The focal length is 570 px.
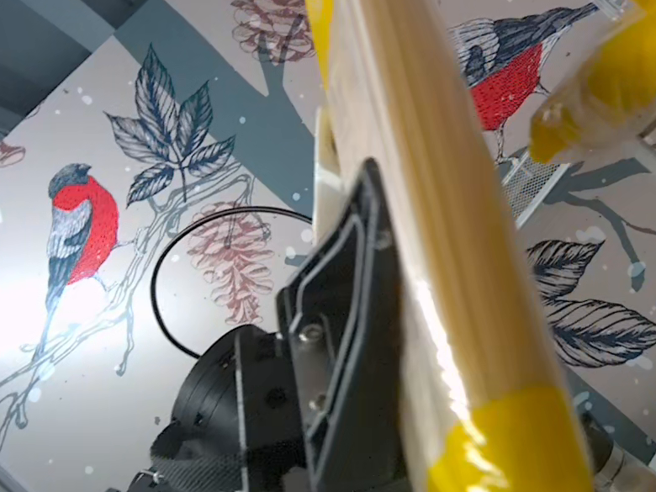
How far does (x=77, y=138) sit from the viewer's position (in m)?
0.908

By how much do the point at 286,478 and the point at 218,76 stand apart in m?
0.775

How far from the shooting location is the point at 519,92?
0.807m

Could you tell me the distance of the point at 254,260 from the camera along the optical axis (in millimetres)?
855

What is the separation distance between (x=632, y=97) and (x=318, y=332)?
0.365 ft

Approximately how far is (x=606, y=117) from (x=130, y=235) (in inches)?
31.90

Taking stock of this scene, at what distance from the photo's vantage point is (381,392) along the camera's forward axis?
14.1 centimetres

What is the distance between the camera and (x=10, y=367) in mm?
891

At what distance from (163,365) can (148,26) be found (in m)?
0.453

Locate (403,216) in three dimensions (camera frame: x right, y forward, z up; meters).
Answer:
(0.015, 0.107, 0.005)

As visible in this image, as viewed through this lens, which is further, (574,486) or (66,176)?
(66,176)

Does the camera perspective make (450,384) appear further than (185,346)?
No

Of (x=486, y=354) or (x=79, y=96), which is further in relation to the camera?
(x=79, y=96)

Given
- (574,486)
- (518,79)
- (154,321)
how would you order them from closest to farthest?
(574,486)
(518,79)
(154,321)

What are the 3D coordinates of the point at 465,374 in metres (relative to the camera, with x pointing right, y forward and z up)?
(0.022, 0.087, -0.019)

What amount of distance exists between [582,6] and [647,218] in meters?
0.328

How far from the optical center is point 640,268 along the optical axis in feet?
2.475

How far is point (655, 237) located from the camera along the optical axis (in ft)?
2.469

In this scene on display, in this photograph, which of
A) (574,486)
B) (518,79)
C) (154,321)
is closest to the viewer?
(574,486)

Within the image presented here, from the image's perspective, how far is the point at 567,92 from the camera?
159mm

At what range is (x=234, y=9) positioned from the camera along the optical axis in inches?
35.04

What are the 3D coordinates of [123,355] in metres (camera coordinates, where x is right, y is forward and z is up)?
(-0.252, 0.871, -0.130)

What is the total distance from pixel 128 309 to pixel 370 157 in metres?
0.793
